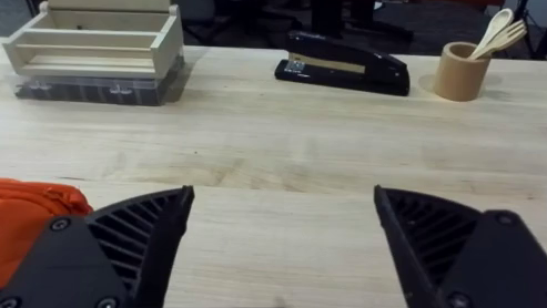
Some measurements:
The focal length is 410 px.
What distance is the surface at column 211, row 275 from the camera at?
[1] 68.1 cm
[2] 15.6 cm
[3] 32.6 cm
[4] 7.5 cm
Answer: [3] 32.6 cm
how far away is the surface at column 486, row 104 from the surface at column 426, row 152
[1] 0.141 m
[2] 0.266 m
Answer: [1] 0.141 m
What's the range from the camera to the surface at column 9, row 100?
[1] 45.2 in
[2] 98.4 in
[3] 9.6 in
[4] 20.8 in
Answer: [4] 20.8 in
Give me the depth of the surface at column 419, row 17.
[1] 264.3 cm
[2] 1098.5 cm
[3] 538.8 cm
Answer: [1] 264.3 cm
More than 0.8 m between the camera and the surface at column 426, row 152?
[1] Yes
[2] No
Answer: [2] No
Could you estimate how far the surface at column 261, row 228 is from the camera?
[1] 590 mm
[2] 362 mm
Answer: [2] 362 mm
